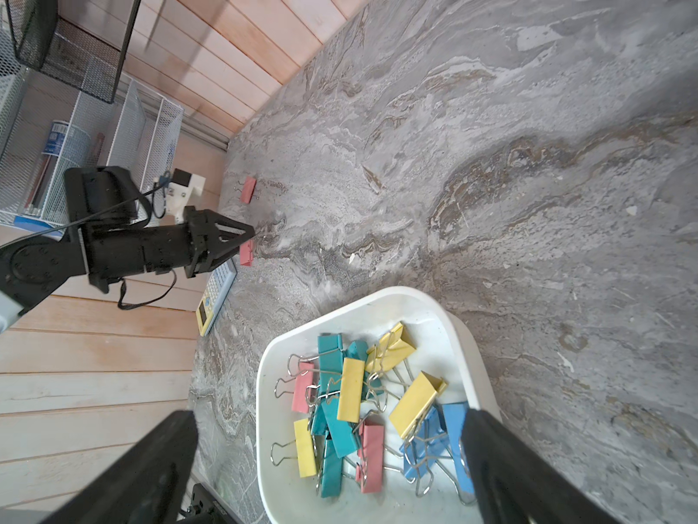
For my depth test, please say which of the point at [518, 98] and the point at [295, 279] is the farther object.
Looks like the point at [295, 279].

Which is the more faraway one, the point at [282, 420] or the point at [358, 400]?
The point at [282, 420].

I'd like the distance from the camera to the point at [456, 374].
Maybe 25.2 centimeters.

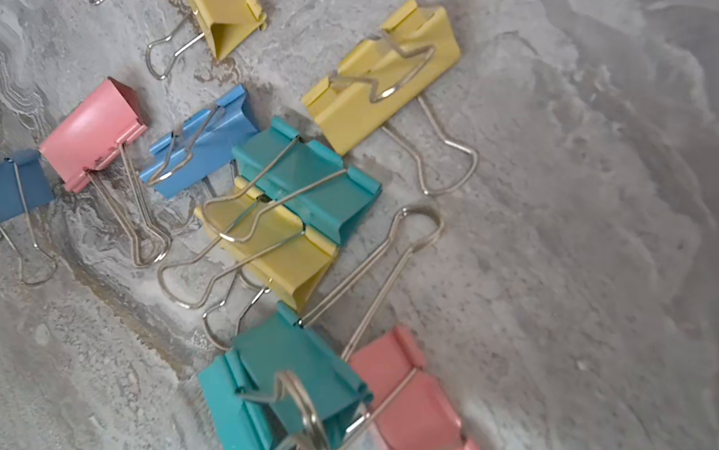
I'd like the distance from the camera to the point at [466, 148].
Maybe 16.2 centimeters.

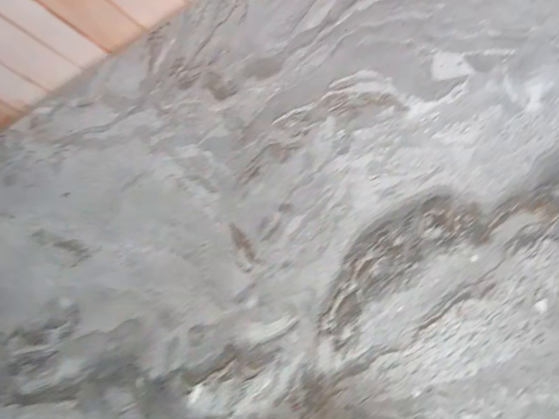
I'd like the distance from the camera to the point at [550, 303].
Maybe 25.9 centimeters.

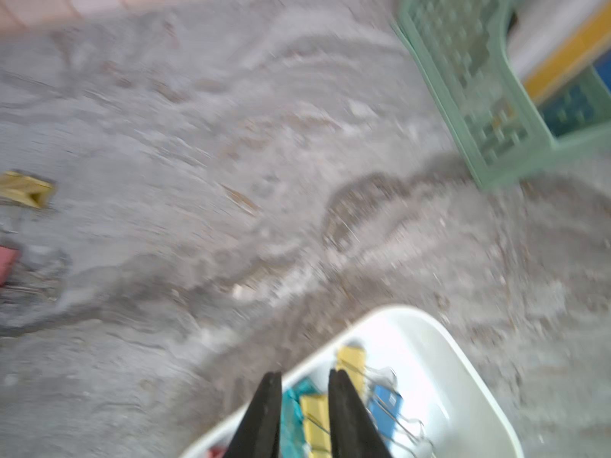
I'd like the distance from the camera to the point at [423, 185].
Maybe 30.7 centimeters.

